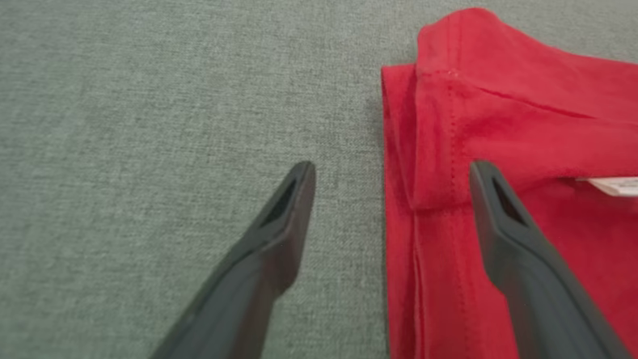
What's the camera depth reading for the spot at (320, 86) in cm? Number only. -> 16
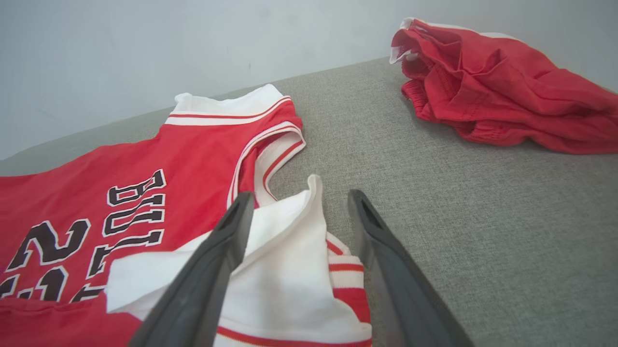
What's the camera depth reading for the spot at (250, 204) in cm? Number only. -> 10
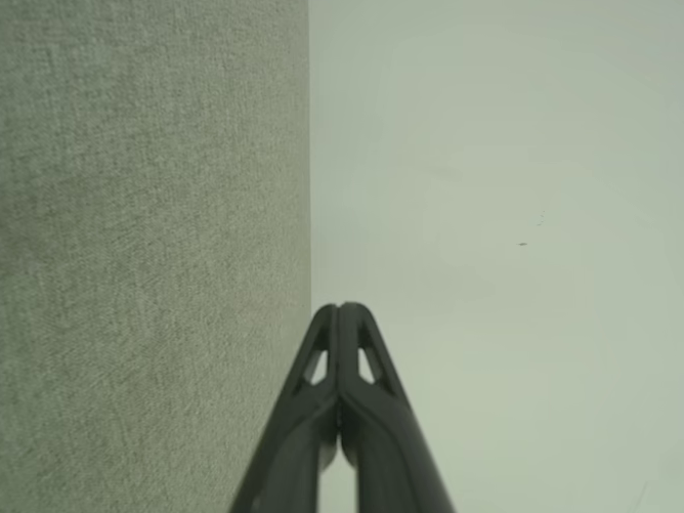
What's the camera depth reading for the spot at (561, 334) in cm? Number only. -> 39
